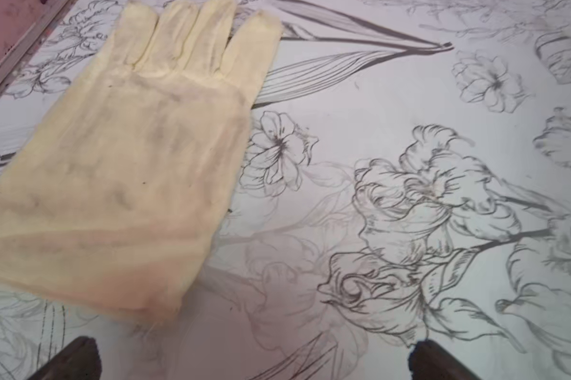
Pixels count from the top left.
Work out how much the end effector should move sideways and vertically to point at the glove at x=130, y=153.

About 7.7 centimetres to the left and 1.0 centimetres up.

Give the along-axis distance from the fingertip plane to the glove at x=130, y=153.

12.0 centimetres.

